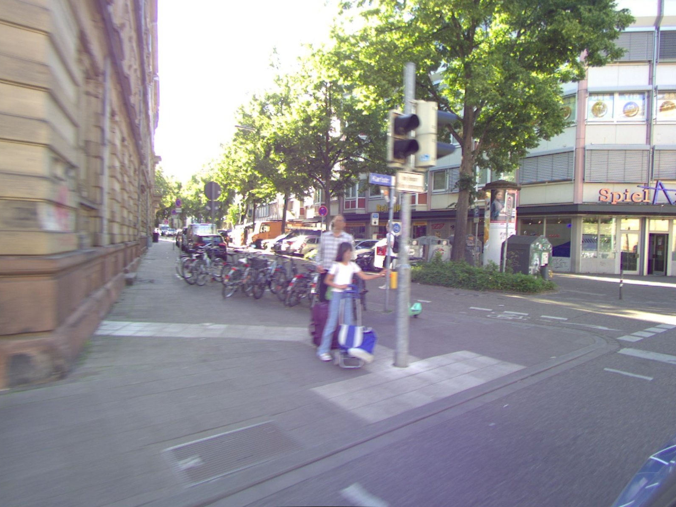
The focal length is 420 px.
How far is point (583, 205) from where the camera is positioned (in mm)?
21768

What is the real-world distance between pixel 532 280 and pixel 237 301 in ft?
32.6

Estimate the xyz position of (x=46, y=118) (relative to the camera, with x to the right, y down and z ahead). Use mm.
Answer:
(-2782, -1245, 3914)

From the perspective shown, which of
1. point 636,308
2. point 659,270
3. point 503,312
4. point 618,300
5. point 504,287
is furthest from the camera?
point 659,270

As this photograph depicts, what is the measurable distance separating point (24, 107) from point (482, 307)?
877 centimetres

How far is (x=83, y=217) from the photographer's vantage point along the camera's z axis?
264 inches

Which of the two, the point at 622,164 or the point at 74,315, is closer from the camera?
the point at 74,315

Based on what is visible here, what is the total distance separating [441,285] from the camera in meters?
14.1

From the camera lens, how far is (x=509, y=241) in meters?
16.5

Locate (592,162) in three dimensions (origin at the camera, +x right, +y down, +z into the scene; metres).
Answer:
(13.44, -4.64, 22.50)

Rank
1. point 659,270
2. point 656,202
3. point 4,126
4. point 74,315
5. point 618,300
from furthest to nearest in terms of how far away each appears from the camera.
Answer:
point 659,270 > point 656,202 > point 618,300 > point 74,315 > point 4,126

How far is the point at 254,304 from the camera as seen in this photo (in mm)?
8651

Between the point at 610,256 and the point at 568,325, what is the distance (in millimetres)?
18436

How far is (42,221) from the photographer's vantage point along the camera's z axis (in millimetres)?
4008

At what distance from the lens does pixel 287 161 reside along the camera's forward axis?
82.1ft

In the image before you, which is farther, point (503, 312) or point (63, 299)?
point (503, 312)

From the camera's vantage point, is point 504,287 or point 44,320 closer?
point 44,320

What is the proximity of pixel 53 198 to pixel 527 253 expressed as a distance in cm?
1540

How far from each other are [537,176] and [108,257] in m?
23.2

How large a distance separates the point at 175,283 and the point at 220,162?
33090mm

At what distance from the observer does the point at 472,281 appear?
548 inches

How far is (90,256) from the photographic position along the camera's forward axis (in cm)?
579

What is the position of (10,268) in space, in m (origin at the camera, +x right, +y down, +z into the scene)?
(-2.99, 0.13, 3.76)
